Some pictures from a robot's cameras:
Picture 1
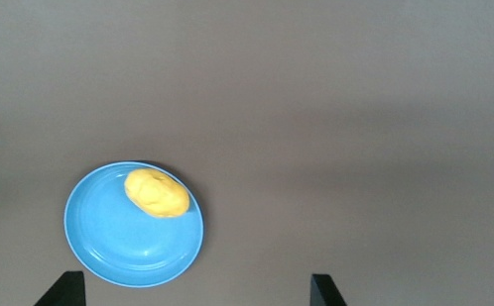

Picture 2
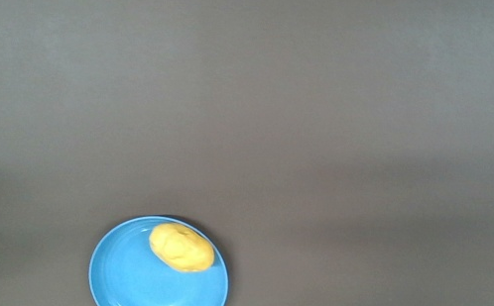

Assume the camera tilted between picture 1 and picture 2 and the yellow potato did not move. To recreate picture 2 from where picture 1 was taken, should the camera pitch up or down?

Up.

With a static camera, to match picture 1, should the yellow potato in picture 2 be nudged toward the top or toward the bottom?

Toward the top.

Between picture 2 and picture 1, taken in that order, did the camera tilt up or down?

Down.

